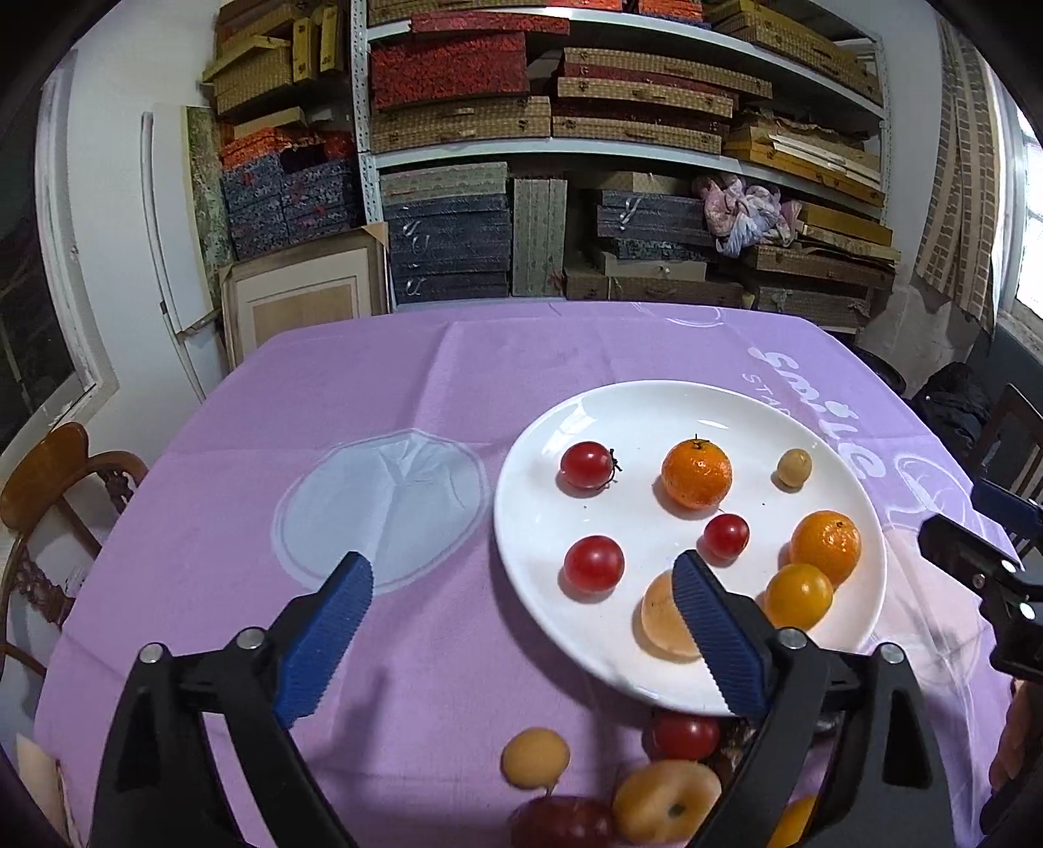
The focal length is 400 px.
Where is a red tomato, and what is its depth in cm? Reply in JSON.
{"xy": [595, 558], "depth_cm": 19.5}
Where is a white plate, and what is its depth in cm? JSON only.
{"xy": [639, 419], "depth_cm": 31.1}
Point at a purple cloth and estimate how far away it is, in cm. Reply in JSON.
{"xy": [447, 669], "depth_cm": 18.2}
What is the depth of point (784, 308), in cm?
112.2
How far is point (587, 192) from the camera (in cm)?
114.0
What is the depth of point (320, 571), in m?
0.229
